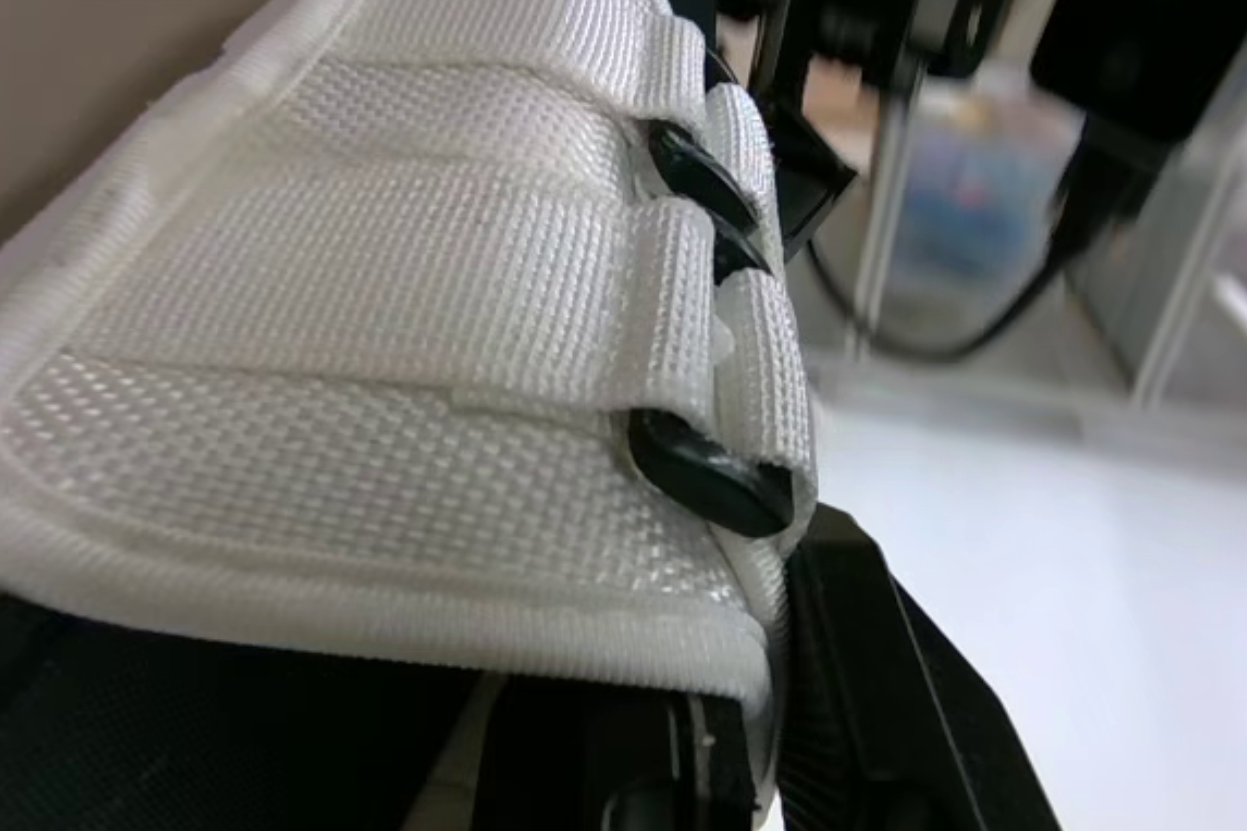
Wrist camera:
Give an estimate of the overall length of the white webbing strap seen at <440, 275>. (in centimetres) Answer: Approx. 4.8cm
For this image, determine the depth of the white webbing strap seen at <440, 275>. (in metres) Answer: Approx. 0.068m
